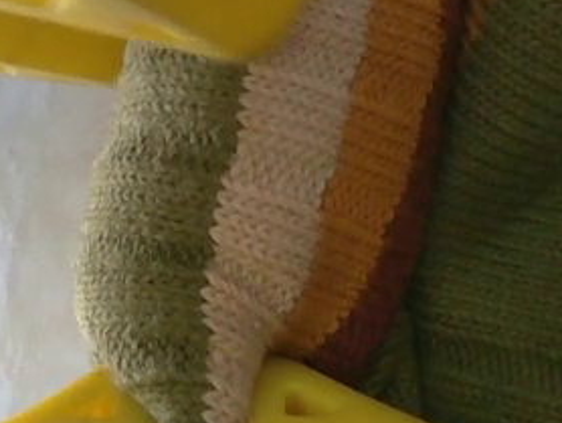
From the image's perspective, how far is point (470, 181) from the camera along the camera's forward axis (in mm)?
101

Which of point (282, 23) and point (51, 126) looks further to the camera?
point (51, 126)

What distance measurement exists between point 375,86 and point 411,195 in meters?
0.015

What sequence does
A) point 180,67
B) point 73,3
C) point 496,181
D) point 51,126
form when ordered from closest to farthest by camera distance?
1. point 73,3
2. point 180,67
3. point 496,181
4. point 51,126

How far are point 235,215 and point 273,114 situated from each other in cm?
1.1

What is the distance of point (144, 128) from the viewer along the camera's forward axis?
0.266 feet

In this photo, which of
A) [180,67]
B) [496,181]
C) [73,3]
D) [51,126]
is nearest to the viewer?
[73,3]

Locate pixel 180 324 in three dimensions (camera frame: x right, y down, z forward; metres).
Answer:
(-0.010, 0.011, 0.080)

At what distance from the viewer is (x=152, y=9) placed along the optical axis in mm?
57

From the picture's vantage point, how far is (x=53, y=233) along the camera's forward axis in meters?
0.152

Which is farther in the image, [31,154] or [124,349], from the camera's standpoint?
[31,154]

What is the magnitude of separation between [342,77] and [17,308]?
3.71 inches

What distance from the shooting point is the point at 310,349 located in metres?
0.094

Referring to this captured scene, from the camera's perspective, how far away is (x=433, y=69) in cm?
9.1

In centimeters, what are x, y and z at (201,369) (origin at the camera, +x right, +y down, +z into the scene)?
(-0.8, 1.5, 8.0)

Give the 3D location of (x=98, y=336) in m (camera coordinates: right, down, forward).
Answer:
(-0.019, 0.013, 0.082)

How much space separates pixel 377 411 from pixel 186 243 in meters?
0.025

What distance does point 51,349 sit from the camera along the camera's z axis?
14.5 cm

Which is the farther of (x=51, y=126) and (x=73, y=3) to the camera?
(x=51, y=126)

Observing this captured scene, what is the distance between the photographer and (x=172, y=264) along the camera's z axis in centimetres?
8.0

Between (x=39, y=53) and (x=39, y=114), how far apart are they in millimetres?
52

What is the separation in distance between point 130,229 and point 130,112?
0.013 m

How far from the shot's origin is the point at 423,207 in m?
0.100
